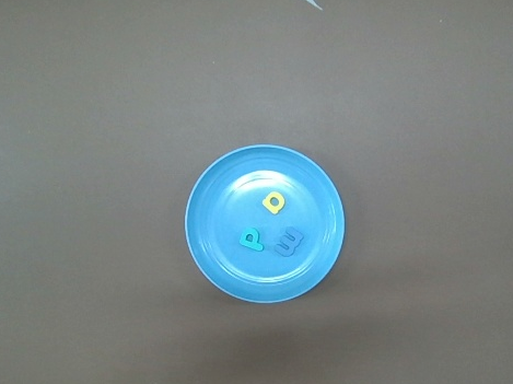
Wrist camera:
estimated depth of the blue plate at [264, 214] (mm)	543
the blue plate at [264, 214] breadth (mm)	197
